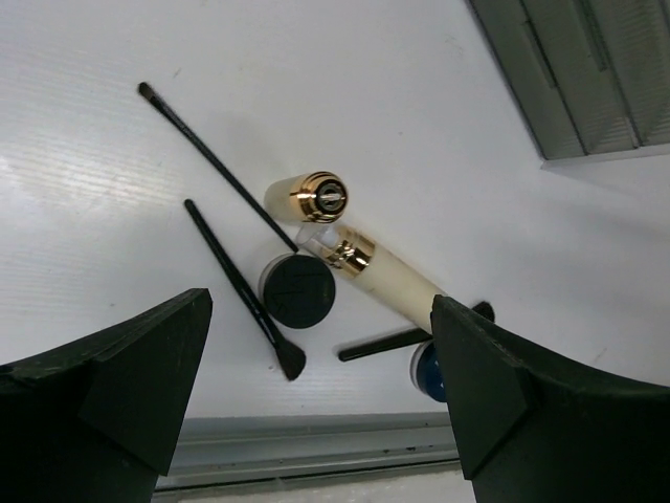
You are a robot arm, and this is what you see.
Operator: How far off is the spot at pixel (187, 30) from whoever took this picture?
Robot: ~31.3 centimeters
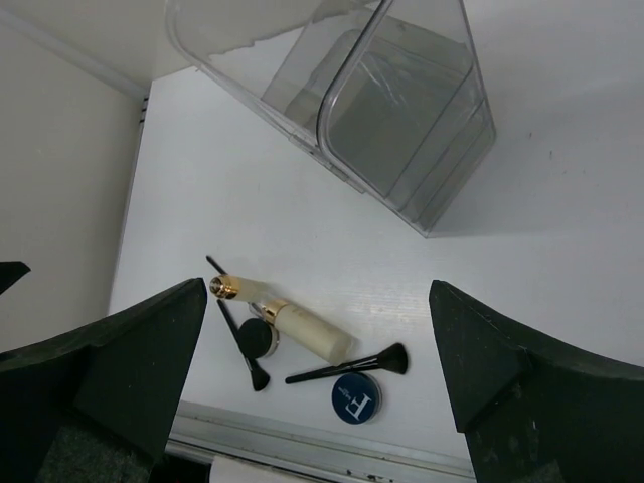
Operator: How far off is the spot at pixel (89, 39) from whoever took this picture?
Robot: ~81.9 centimeters
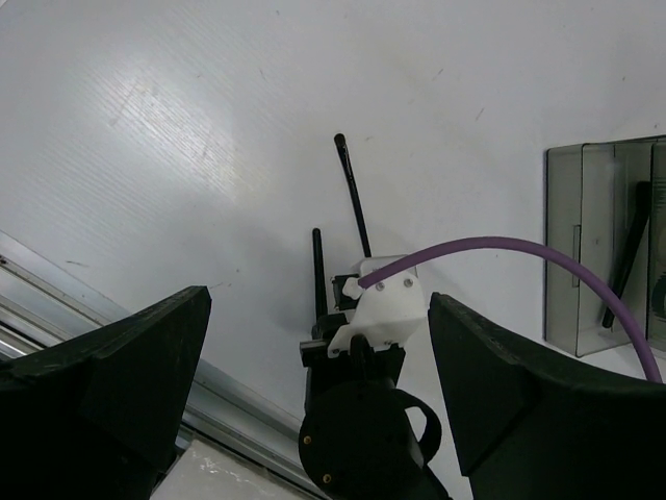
Operator: How far off is the spot at pixel (25, 163) from whoever took this picture?
Robot: ~33.0 centimeters
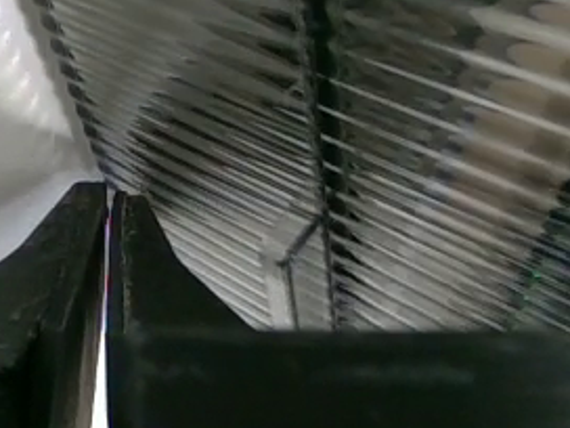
Operator: How far off is the spot at pixel (455, 17) from whoever took this picture?
Robot: ~7.4 centimeters
